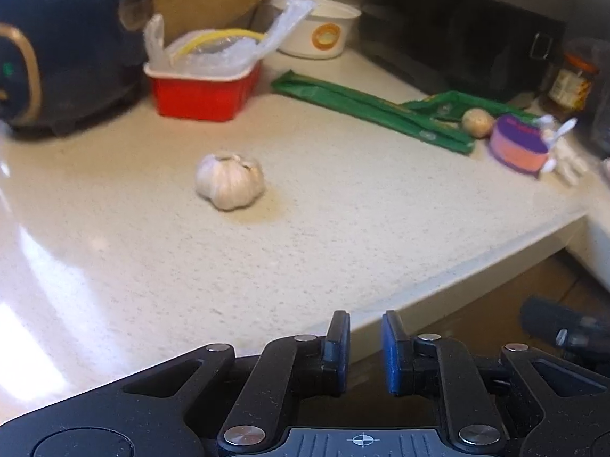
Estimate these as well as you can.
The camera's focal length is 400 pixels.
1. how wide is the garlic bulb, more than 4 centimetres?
Yep.
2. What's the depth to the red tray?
35.9 centimetres.
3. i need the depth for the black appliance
24.1 centimetres.
